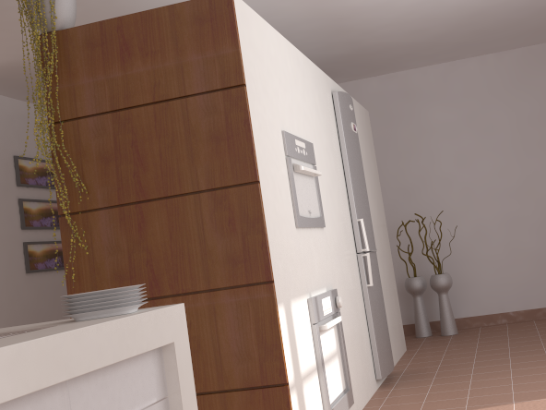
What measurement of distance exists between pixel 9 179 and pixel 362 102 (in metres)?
3.39

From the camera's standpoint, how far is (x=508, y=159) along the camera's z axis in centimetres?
756

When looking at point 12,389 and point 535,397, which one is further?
point 535,397

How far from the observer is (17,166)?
261 inches

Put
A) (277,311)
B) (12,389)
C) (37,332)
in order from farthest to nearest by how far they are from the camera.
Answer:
(277,311)
(37,332)
(12,389)

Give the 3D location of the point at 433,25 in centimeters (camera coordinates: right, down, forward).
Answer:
(126, -140, 629)

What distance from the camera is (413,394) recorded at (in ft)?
15.7

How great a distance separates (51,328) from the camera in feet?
6.72

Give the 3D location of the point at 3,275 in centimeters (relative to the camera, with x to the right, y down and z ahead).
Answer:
(-204, 53, 626)

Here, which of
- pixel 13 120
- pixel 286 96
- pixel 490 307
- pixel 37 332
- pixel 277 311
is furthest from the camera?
pixel 490 307

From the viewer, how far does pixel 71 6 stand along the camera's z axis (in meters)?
3.57

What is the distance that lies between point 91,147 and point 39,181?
3643mm

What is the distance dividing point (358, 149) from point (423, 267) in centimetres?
257

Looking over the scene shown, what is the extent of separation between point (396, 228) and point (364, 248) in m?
2.66

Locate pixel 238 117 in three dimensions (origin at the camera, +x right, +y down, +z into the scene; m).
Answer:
(-0.14, -0.35, 3.31)

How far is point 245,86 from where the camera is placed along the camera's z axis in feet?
10.9

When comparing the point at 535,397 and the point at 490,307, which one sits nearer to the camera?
the point at 535,397

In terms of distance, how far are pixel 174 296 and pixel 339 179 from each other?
1.94 meters

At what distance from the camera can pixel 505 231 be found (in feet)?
24.8

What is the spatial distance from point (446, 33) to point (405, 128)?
4.57ft

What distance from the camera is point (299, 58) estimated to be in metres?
4.45

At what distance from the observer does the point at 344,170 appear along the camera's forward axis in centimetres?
522

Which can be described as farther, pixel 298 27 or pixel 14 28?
pixel 298 27
